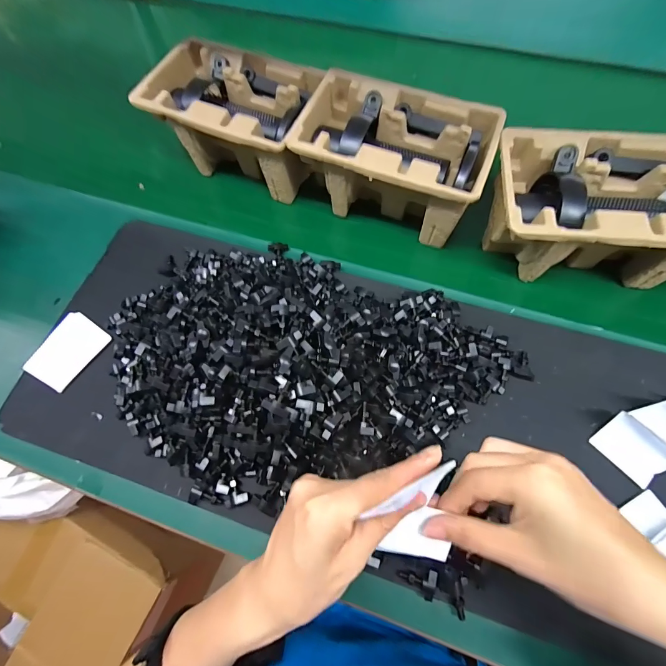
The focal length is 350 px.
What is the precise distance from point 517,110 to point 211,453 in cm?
110.0

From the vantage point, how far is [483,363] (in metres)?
0.372

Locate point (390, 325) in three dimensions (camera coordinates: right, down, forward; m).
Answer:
(0.062, -0.008, 0.374)

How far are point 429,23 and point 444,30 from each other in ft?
0.129

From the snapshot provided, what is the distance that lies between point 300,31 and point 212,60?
0.571m

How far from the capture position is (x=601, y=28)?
0.750m

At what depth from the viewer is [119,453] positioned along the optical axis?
0.375 m

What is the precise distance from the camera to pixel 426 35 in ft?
2.824

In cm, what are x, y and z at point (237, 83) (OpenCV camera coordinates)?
(-12.7, -33.2, 46.2)

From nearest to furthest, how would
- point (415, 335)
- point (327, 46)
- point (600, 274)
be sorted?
point (415, 335)
point (600, 274)
point (327, 46)

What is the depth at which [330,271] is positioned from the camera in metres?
0.438

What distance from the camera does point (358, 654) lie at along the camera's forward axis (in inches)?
10.56

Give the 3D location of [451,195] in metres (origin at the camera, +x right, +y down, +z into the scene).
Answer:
(0.126, -0.146, 0.368)

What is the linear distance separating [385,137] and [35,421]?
52.8 cm

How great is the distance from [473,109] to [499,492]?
1.386 feet

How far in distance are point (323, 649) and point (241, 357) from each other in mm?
237

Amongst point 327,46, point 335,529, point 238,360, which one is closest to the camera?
point 335,529

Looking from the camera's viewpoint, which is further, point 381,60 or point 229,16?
point 381,60

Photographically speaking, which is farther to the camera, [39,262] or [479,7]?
[479,7]

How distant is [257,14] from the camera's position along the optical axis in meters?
0.840

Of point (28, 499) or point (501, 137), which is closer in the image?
point (501, 137)

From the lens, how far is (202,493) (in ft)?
1.129

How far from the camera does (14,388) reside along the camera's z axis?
40.2 centimetres
